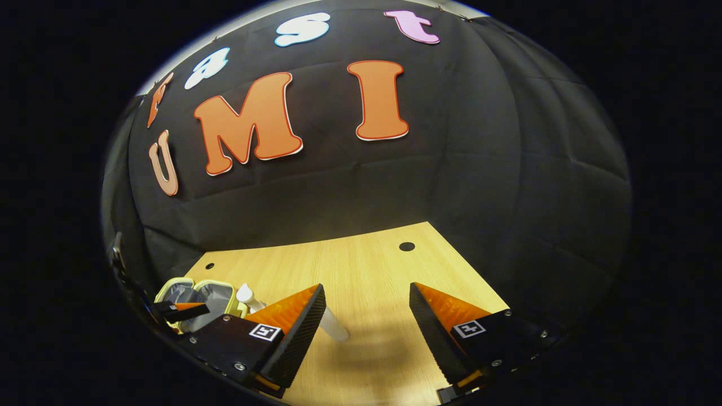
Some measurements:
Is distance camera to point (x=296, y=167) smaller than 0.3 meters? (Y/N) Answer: N
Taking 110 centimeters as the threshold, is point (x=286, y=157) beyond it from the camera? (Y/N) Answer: N
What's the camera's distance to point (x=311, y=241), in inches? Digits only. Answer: 26.7
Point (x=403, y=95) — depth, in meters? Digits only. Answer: 0.444
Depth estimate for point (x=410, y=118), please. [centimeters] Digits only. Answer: 48.5
